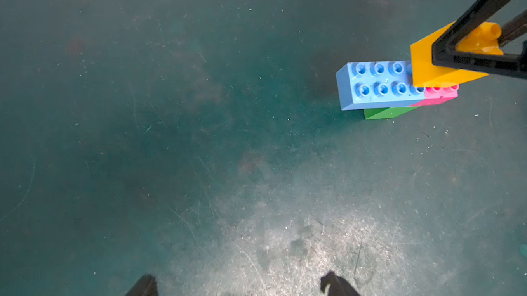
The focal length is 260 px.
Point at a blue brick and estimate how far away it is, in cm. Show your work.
Pixel: (373, 83)
Opposite edges: (338, 86), (411, 82)
Size in the image = √((411 − 338)² + (86 − 82)²) = 73 px
True size ≈ 5.6 cm
Depth = focal length × true size ÷ size in the image = 260 × 5.6 ÷ 73 = 19.9 cm
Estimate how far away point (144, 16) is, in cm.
24.9
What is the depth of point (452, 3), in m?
0.301
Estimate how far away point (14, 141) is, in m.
0.215
